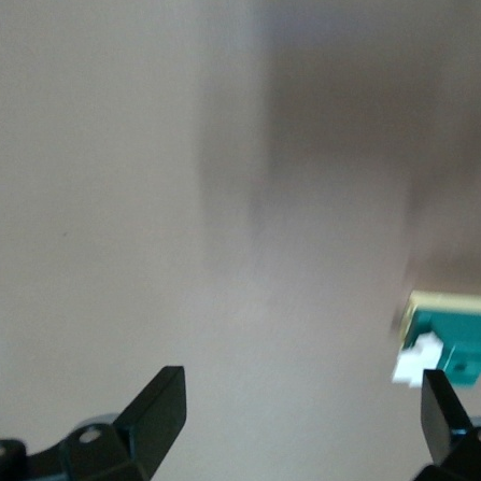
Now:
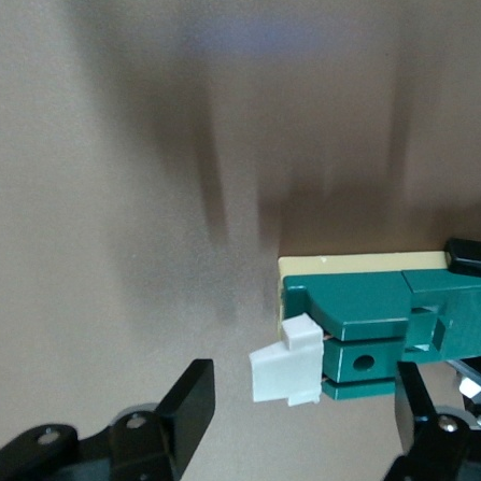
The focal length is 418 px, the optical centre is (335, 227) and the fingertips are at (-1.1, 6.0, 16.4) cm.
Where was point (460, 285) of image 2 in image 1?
out of view
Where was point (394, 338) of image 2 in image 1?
out of view
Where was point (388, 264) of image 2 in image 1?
out of view
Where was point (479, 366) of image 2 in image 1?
out of view
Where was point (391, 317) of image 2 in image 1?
out of view
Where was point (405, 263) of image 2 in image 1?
out of view
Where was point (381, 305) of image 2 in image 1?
[476, 334]
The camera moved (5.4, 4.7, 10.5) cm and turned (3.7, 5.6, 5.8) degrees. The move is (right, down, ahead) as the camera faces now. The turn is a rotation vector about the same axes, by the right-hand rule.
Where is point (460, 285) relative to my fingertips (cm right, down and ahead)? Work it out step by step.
Match in image 1: out of view, so can't triangulate
Estimated depth ≈ 17.5 cm
Right of the camera = (x − centre x) × depth ÷ focal length = (460 − 335) × 17.5 ÷ 418 = 5.2 cm
Down from the camera = (y − centre y) × depth ÷ focal length = (285 − 227) × 17.5 ÷ 418 = 2.4 cm
Offset = (right, down, depth) − fingertips = (5.2, 2.4, 17.5) − (-1.1, 6.0, 16.4) = (6.3, -3.6, 1.1) cm
Would the fingertips close on that exact spot? no
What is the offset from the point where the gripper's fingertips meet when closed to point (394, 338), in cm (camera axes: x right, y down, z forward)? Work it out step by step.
Match in image 1: out of view, so can't triangulate
Estimated depth ≈ 16.0 cm
Right of the camera = (x − centre x) × depth ÷ focal length = (394 − 335) × 16.0 ÷ 418 = 2.3 cm
Down from the camera = (y − centre y) × depth ÷ focal length = (338 − 227) × 16.0 ÷ 418 = 4.2 cm
Offset = (right, down, depth) − fingertips = (2.3, 4.2, 16.0) − (-1.1, 6.0, 16.4) = (3.4, -1.8, -0.4) cm
Would the fingertips close on that exact spot? maybe
